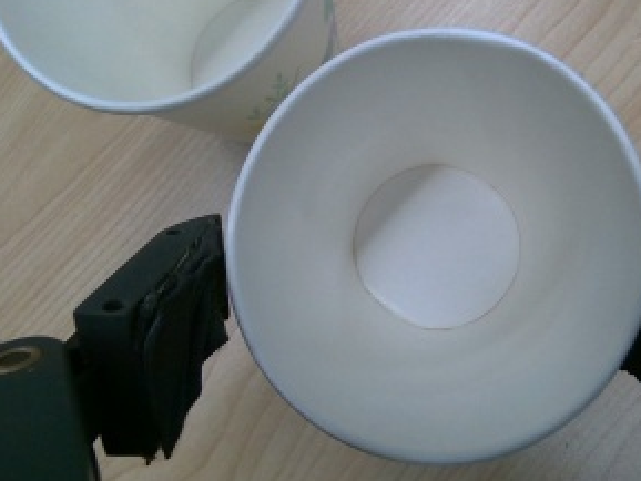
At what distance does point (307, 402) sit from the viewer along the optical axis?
0.077 meters

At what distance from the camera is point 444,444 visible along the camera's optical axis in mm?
74

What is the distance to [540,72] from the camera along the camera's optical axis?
75mm

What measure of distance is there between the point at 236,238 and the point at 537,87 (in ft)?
0.186

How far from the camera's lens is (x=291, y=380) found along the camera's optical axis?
7.9 centimetres

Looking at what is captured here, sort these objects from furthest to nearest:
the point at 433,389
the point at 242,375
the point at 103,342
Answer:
1. the point at 242,375
2. the point at 433,389
3. the point at 103,342

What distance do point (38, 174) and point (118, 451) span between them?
0.491 feet

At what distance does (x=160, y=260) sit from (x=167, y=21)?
0.113 metres

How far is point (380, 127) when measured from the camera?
10.0 cm

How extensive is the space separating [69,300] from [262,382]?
78 mm

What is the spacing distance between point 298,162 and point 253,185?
1.2cm

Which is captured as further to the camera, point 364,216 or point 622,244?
point 364,216

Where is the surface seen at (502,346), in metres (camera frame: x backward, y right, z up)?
(-0.097, 0.038, -0.022)

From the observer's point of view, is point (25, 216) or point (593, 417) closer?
point (593, 417)

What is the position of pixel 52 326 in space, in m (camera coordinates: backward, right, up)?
(-0.185, -0.098, -0.032)

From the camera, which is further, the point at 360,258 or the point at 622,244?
the point at 360,258

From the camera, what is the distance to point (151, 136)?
0.179m

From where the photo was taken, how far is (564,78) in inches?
2.85

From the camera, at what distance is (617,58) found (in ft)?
0.480

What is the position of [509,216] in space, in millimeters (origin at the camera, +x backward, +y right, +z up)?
(-129, 52, 7)

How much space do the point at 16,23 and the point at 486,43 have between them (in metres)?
0.093

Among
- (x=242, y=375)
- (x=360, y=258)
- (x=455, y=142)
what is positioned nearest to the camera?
(x=455, y=142)

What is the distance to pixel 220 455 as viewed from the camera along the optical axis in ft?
0.559
